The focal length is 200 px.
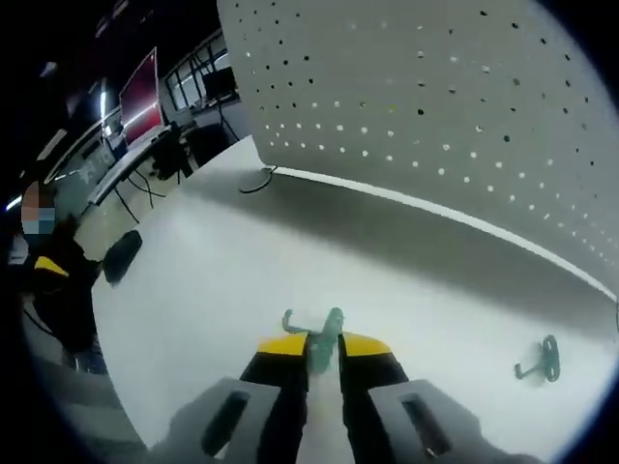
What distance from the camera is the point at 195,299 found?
0.161 metres

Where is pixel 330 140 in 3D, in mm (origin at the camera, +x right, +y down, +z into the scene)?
(9, -103, 201)

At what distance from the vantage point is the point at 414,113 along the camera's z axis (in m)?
0.134

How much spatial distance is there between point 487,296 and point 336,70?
0.769ft

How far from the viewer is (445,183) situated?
163 millimetres

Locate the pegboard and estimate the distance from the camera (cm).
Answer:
(435, 106), 11.9 cm

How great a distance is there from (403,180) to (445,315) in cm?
13.3

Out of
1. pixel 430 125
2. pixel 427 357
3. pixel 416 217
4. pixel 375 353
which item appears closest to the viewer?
pixel 375 353

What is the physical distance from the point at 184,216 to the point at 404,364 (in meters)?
0.323

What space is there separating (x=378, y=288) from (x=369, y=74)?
0.176 meters

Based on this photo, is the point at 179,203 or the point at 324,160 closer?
the point at 324,160

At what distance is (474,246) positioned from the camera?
0.516 feet

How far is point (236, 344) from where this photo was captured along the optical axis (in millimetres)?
130

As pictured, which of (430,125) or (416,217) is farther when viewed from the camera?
(416,217)

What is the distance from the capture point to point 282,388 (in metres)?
0.055

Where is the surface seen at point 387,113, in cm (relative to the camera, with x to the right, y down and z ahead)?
(5.7, -10.7, 14.7)

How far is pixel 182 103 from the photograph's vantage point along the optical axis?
140.61 inches

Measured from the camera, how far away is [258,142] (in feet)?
0.842
